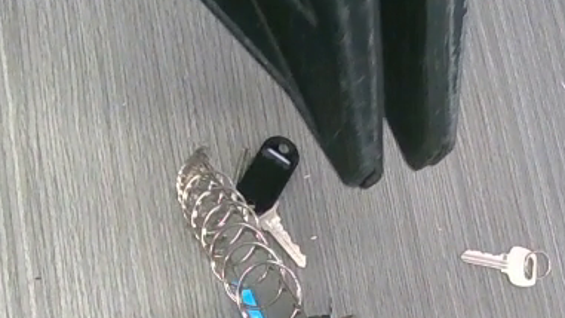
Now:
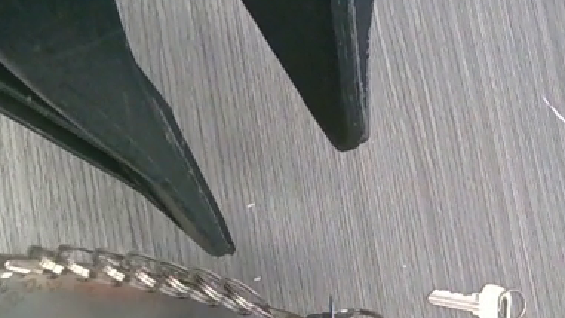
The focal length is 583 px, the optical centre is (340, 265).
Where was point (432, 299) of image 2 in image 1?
[464, 258]
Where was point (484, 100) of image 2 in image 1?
[507, 86]
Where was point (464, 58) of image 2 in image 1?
[489, 51]
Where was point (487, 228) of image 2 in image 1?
[513, 197]
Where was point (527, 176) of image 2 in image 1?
[548, 152]
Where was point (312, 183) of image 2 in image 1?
hidden
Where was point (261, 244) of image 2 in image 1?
[316, 209]
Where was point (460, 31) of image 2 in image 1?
[484, 28]
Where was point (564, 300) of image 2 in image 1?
out of view
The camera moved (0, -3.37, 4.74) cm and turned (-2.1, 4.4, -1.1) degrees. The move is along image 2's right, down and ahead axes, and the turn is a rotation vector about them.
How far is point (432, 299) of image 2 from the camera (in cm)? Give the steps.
Same point in image 1: (464, 258)
Lens distortion: small
Without the rotation = (464, 258) rotated by (2.1, -4.4, 1.1) degrees = (418, 239)
Parallax in y = 239 − 299 = -60 px
Pixels from centre = 239 − 265 = -26 px
Depth = (focal length × move down − pixels from centre × move ahead) / parallax = (583 × (-3.37) − (-26) × 4.74) / (-60) = (-1964.71 − (-123.24)) / (-60) = -1841.47 / (-60) = 30.7 cm
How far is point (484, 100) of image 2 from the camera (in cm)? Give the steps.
Same point in image 1: (507, 86)
Lens distortion: small
Without the rotation = (507, 86) rotated by (2.1, -4.4, 1.1) degrees = (465, 69)
Parallax in y = 69 − 100 = -31 px
Pixels from centre = 69 − 265 = -196 px
Depth = (focal length × move down − pixels from centre × move ahead) / parallax = (583 × (-3.37) − (-196) × 4.74) / (-31) = (-1964.71 − (-929.04)) / (-31) = -1035.67 / (-31) = 33.4 cm
